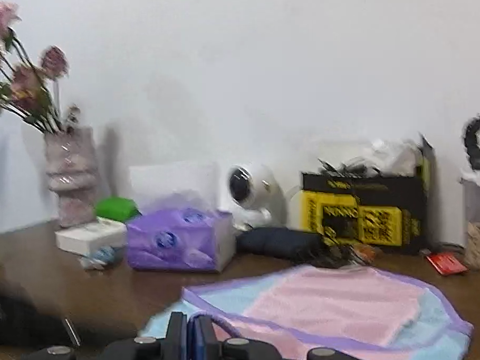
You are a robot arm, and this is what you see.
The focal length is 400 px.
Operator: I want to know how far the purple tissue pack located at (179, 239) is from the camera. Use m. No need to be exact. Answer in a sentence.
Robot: In this image, the depth of the purple tissue pack located at (179, 239) is roughly 0.54 m.
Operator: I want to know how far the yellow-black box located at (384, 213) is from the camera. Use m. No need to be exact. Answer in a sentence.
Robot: In this image, the depth of the yellow-black box located at (384, 213) is roughly 0.51 m.
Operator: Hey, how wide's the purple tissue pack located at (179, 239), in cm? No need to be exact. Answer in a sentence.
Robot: The estimated width of the purple tissue pack located at (179, 239) is 9 cm.
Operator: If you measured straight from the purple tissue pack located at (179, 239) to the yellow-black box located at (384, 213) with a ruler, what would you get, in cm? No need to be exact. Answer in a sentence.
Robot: The vector from the purple tissue pack located at (179, 239) to the yellow-black box located at (384, 213) has a length of 29 cm.
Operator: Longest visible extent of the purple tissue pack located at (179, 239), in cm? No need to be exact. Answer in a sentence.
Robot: The physical length of the purple tissue pack located at (179, 239) comes to roughly 16 cm.
